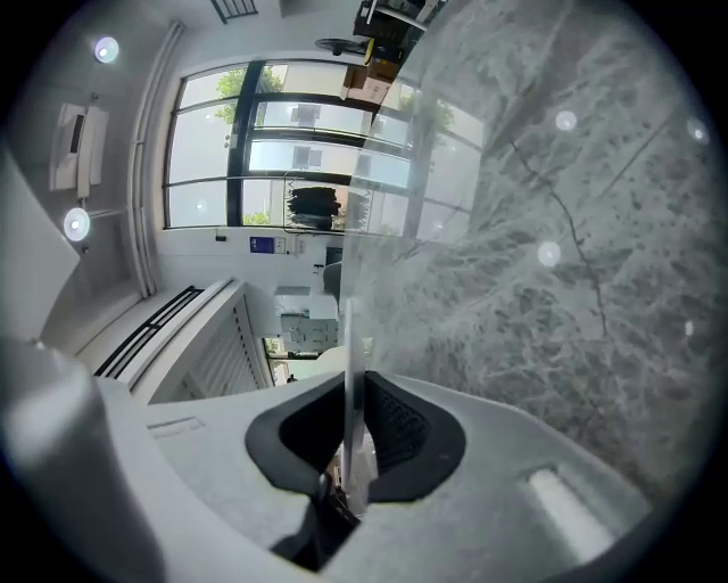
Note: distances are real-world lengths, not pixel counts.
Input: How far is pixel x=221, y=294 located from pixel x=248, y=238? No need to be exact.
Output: ~1.1 m
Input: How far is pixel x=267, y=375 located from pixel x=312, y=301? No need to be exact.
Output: ~3.2 m
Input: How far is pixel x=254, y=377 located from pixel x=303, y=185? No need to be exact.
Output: ~4.9 m
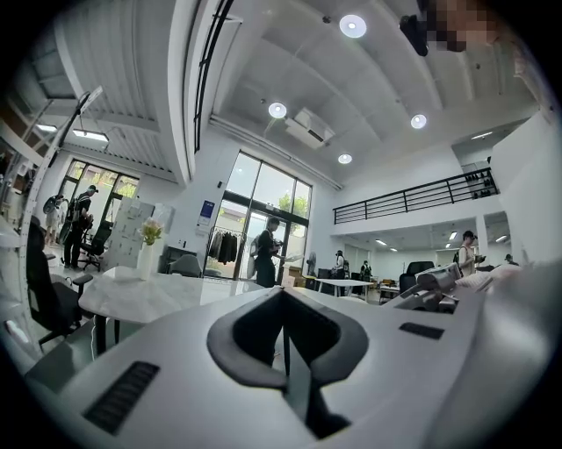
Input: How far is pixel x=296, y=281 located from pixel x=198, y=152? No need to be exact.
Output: ~5.1 m
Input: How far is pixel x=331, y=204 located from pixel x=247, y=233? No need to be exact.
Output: ~4.2 m
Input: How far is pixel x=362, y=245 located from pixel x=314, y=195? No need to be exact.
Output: ~3.9 m
